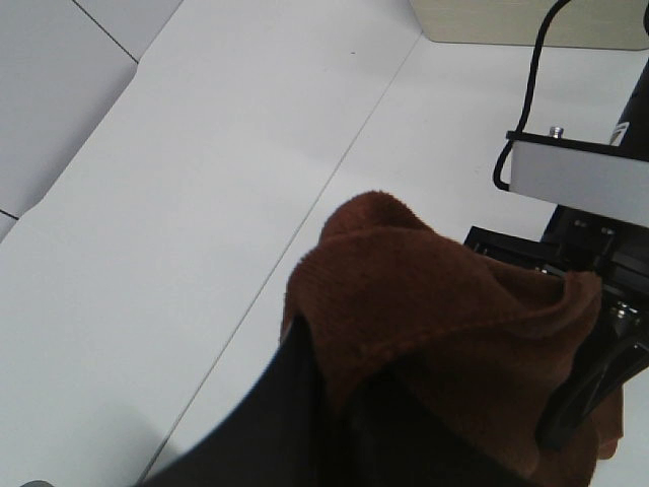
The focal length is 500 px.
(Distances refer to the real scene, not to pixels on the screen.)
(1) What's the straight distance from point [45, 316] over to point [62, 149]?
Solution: My estimate is 14.0 inches.
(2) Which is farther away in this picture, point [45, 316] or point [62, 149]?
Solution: Point [62, 149] is further.
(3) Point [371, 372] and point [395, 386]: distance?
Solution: Best guess: 0.2 inches.
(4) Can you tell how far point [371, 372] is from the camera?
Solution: Its depth is about 3.5 inches.
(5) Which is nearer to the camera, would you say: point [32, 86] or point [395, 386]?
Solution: That would be point [395, 386].
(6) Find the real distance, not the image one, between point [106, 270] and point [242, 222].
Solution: Roughly 10.5 inches in a straight line.
